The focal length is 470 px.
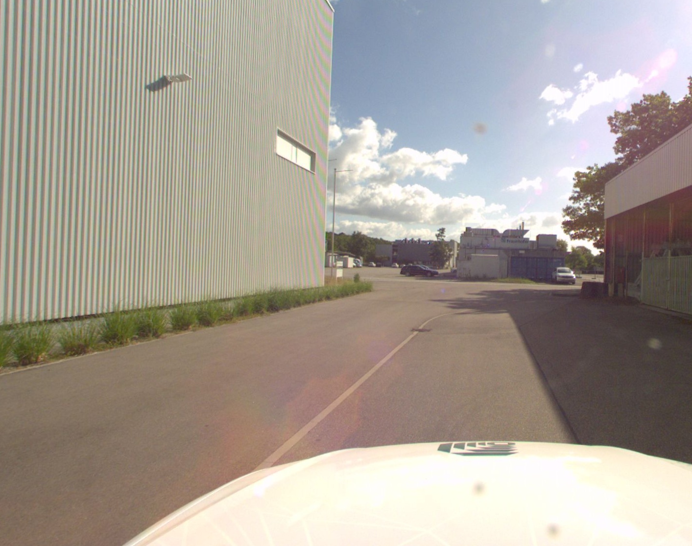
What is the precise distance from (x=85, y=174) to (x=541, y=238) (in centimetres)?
5124

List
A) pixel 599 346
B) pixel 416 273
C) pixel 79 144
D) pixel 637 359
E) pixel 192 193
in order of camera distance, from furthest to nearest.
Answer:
1. pixel 416 273
2. pixel 192 193
3. pixel 79 144
4. pixel 599 346
5. pixel 637 359

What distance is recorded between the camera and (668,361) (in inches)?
259

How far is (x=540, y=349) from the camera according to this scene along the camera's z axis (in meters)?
8.23

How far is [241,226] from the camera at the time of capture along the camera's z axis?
58.0 ft

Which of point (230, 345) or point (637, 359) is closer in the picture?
point (637, 359)

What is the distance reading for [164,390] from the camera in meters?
6.45

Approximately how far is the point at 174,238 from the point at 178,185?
1429mm

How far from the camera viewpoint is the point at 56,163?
1104 cm

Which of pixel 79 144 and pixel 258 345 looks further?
pixel 79 144

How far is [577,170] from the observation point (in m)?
30.7

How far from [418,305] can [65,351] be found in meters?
12.0

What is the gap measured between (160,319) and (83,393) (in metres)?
3.65

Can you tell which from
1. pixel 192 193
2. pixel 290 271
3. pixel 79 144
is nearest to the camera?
pixel 79 144

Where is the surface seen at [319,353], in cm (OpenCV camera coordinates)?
(-34, 138, 870)

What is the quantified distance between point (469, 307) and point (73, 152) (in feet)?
41.0

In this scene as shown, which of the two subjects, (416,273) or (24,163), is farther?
(416,273)

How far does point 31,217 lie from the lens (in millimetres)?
10584

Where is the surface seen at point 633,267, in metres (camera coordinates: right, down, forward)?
(14.22, -0.20, 20.85)

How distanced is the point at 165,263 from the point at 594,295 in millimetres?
17819

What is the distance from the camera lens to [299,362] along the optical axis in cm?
808

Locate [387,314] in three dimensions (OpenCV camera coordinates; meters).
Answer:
(1.41, 1.29, 14.93)

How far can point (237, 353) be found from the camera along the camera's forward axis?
869cm
